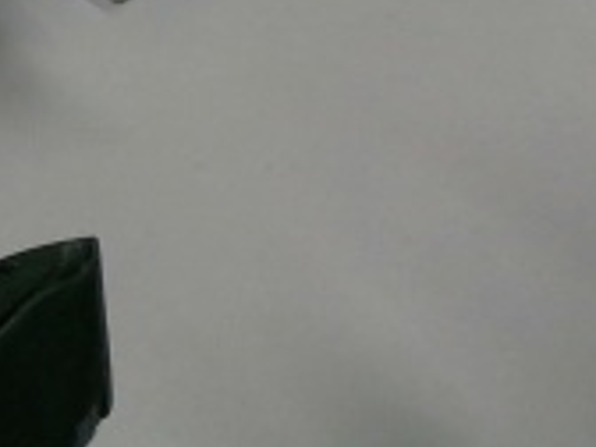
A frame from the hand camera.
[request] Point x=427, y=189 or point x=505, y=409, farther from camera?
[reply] point x=427, y=189
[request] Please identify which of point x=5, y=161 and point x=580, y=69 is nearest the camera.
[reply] point x=580, y=69
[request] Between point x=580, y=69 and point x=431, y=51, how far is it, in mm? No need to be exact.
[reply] roughly 44 mm
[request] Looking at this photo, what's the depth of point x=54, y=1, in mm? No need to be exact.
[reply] roughly 307 mm
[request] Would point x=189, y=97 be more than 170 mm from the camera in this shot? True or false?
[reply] true
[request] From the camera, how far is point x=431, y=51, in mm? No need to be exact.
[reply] roughly 219 mm
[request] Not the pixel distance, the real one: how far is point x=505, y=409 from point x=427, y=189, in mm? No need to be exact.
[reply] roughly 61 mm
